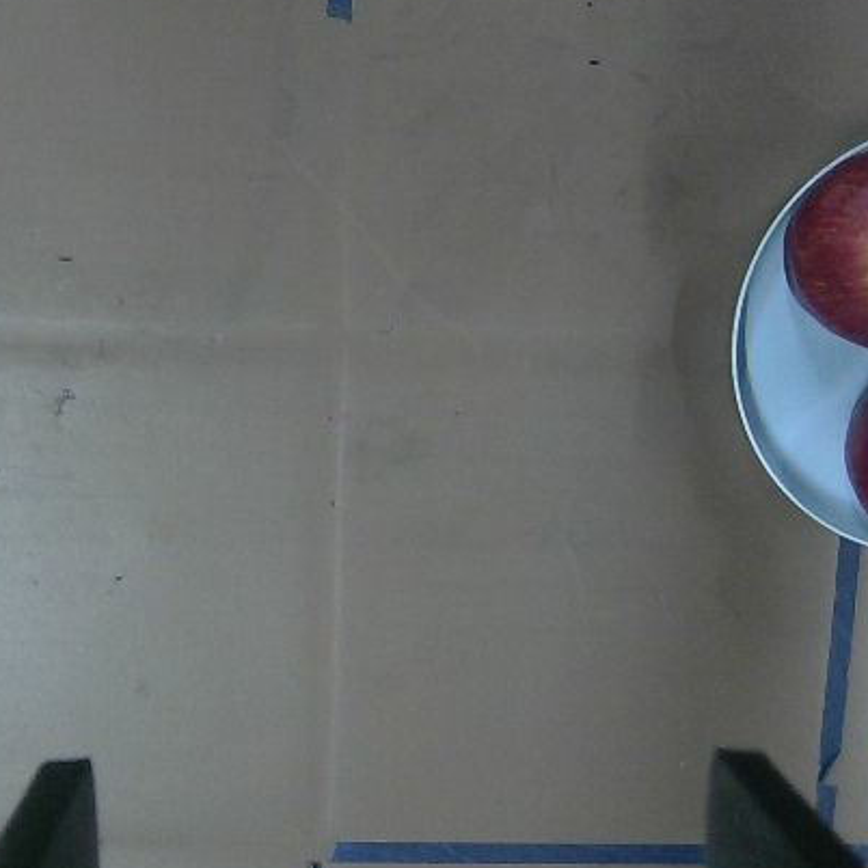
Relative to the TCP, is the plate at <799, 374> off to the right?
Yes.
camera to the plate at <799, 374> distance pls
17.1 inches.
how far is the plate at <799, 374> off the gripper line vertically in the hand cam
2.0 inches up.
